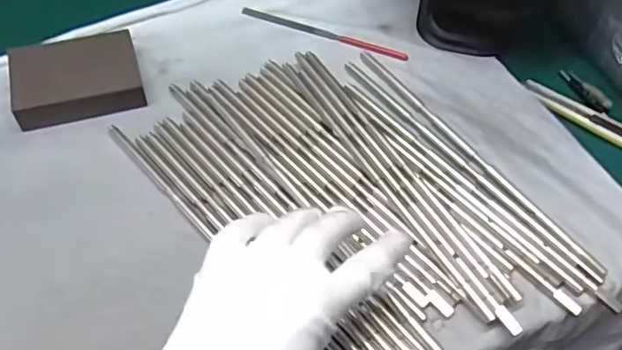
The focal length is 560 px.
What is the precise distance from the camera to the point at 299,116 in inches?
17.58

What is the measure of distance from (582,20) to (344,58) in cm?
20.7

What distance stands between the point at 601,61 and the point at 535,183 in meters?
0.15

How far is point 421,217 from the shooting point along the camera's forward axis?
389mm

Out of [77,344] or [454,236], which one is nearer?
[77,344]

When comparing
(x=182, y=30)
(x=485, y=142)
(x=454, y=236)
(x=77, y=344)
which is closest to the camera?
(x=77, y=344)

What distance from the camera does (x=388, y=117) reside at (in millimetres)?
447

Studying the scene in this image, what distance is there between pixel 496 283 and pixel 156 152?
260 mm

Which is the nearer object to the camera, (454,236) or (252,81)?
(454,236)

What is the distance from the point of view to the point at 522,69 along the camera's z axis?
1.590 feet

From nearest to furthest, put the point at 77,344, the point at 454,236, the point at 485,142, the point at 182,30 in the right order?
the point at 77,344, the point at 454,236, the point at 485,142, the point at 182,30

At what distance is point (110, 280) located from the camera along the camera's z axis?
1.194 ft

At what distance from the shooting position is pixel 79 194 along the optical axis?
15.56 inches

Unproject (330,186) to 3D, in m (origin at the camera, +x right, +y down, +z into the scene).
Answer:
(0.014, 0.008, 0.408)

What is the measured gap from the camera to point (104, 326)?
1.142ft

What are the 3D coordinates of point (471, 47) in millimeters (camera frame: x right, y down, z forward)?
(142, -113, 495)

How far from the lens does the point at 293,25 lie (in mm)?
510

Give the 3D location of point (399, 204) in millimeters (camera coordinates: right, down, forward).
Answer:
(62, 21, 394)

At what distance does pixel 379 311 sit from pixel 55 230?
0.740 ft

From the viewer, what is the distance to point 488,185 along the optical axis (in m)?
0.41

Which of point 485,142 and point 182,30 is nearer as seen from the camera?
point 485,142

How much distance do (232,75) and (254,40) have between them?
0.04 meters

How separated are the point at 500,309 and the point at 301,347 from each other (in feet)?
0.49
